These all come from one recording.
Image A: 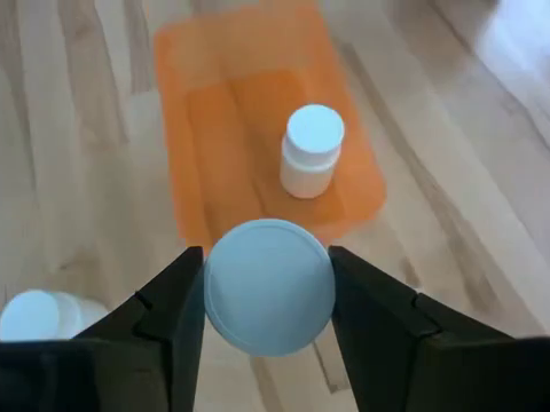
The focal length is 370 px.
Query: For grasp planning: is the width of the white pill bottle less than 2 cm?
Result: no
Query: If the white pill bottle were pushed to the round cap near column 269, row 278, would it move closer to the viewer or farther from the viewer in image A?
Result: closer
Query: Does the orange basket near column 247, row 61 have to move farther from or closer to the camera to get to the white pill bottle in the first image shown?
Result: closer
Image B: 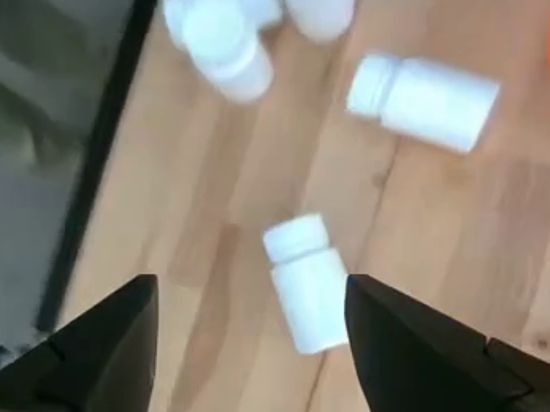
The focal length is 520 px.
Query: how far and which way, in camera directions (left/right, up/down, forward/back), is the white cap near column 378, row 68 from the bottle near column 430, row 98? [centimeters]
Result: left 2.3 cm, up 1.9 cm, forward 1.4 cm
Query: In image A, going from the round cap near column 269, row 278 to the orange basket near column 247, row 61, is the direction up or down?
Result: up
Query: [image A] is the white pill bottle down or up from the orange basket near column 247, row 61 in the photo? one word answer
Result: down
